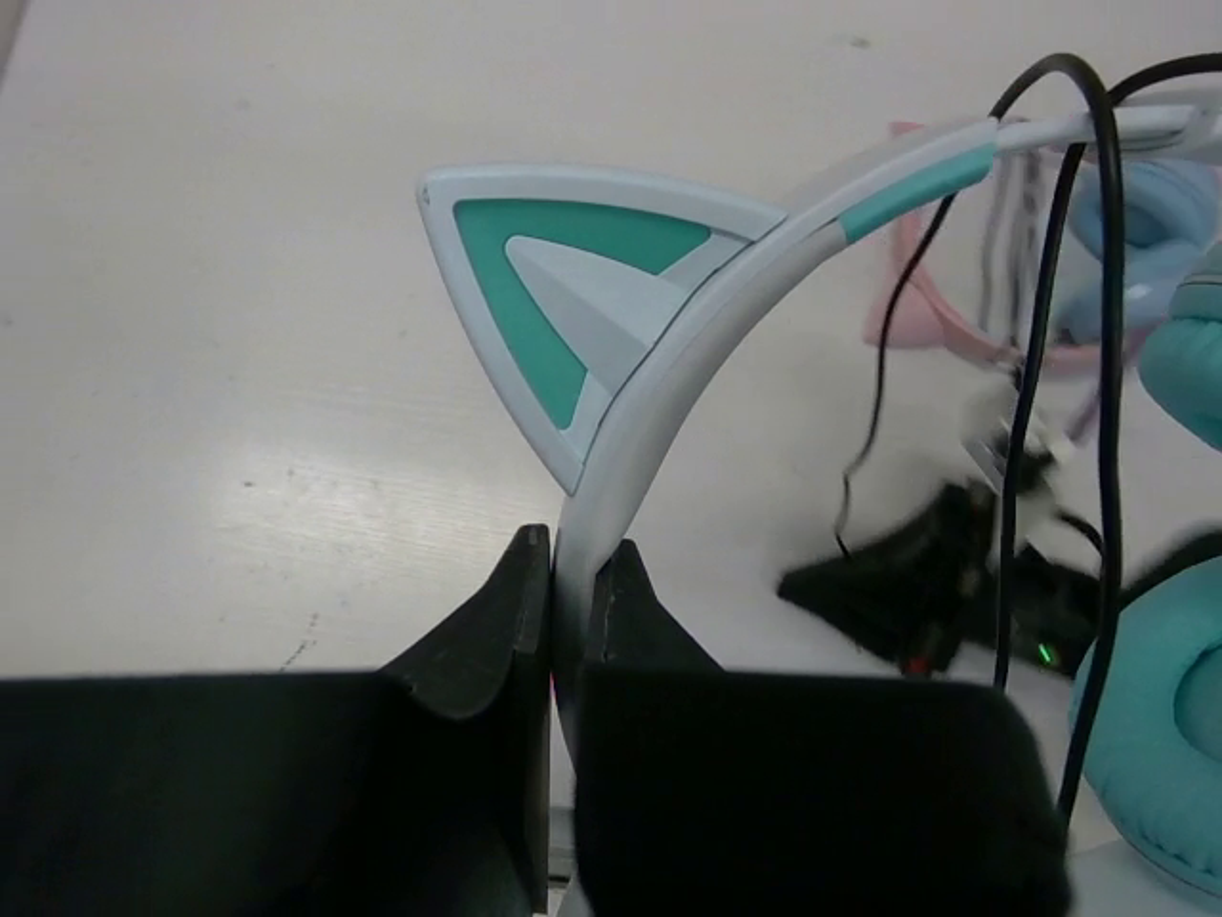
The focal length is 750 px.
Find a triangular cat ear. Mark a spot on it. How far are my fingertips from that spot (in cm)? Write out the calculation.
Where the fingertips would meet: at (580, 549), depth ≈ 14.9 cm
Triangular cat ear: at (569, 266), depth ≈ 11.0 cm
Forward = object depth - fingertip depth = 11.0 - 14.9 = -3.9 cm
Right of the fingertips ≈ 0.0 cm
Down from the fingertips ≈ -4.6 cm
Total distance = √(forward² + right² + down²) = √((-3.9)² + 0.0² + (-4.6)²) = 6.0 cm
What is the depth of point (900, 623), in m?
0.412
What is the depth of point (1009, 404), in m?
0.506
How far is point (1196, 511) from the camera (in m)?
0.503
